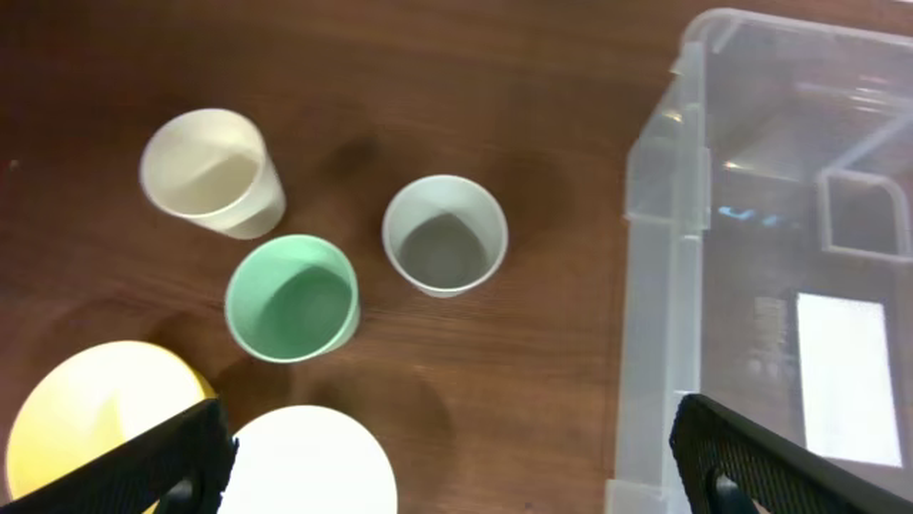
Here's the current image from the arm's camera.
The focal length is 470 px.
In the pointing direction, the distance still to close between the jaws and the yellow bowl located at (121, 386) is 0.186 metres.
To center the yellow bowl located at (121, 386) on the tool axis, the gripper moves 0.243 metres left and 0.157 metres down.
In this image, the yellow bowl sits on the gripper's left.
